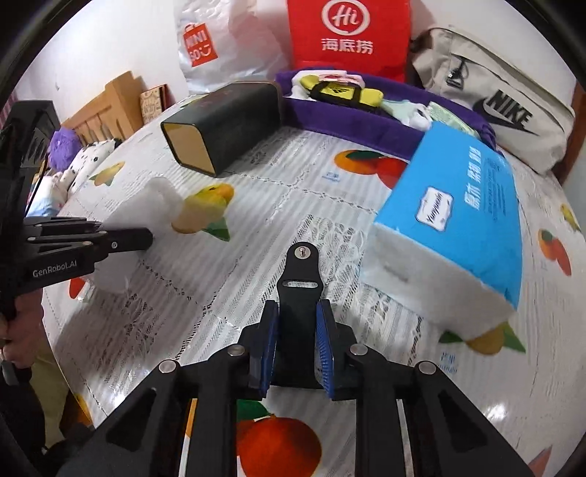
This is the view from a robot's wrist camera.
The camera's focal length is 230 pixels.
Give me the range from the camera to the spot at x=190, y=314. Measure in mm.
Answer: About 131 mm.
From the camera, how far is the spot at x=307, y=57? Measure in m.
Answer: About 0.332 m.
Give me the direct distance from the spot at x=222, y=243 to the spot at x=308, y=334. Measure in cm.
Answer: About 9.2 cm.
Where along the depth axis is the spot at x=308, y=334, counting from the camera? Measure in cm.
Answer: About 11.7 cm.
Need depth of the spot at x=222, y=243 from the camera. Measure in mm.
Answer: About 161 mm.
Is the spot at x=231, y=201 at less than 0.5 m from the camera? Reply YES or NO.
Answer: YES.
